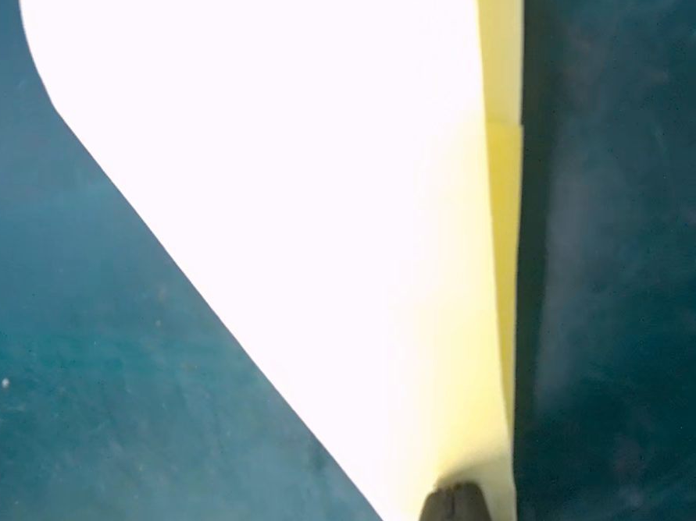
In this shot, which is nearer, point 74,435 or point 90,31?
point 90,31

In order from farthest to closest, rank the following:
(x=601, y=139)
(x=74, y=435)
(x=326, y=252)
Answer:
(x=74, y=435) > (x=326, y=252) > (x=601, y=139)

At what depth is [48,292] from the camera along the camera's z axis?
141 mm

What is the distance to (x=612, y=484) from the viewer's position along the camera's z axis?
0.267 ft

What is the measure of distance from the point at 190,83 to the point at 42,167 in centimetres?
5.3

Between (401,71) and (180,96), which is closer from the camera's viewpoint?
(401,71)

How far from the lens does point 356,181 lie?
0.273ft

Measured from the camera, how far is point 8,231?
14.1cm

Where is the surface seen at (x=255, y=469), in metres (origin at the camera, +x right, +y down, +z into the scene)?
(-0.019, 0.043, 0.126)

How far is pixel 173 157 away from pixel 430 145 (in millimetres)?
51

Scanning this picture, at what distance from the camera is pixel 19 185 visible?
0.133 meters

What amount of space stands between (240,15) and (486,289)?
54 mm

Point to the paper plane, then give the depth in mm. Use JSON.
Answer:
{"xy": [273, 110], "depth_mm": 85}

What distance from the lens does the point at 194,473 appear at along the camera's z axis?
13.7 centimetres

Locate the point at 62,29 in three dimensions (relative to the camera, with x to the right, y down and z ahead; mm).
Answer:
(-50, -40, 104)

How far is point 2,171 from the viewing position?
0.135 m

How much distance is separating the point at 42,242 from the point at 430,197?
100 mm

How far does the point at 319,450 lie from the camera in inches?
4.40
